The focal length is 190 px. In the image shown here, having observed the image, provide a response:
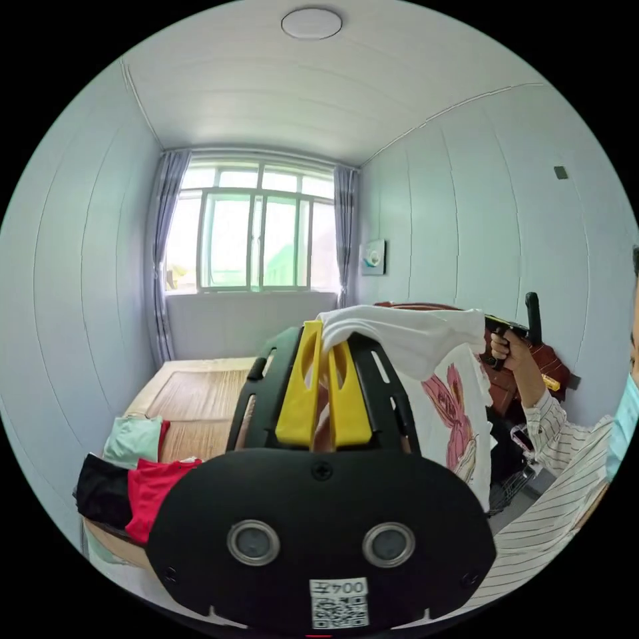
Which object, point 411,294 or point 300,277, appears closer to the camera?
point 411,294

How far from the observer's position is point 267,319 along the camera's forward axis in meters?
2.922

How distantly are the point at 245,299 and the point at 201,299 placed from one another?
2.280 feet

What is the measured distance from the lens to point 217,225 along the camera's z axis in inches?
94.90

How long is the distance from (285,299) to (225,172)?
242.4cm

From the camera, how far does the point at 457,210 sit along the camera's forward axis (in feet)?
4.680

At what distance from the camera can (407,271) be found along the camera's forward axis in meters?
2.250

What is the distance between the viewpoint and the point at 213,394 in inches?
54.17

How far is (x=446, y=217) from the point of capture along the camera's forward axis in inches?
61.96

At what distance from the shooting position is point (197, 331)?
2521 millimetres

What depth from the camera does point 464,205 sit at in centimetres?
134.1

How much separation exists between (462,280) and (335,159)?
302.3 cm

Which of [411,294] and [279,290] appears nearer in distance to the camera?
[411,294]

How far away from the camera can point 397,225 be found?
2262mm

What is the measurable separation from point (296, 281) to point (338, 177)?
6.806 feet

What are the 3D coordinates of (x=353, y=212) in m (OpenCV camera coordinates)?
(0.582, -1.999, 2.965)

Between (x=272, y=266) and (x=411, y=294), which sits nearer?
(x=411, y=294)

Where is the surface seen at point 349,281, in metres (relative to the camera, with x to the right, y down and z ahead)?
(0.514, -0.774, 3.281)

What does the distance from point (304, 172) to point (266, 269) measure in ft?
6.288

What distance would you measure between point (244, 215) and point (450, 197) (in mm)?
2846

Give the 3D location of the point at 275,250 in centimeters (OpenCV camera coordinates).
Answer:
(-73.3, -121.0, 285.9)
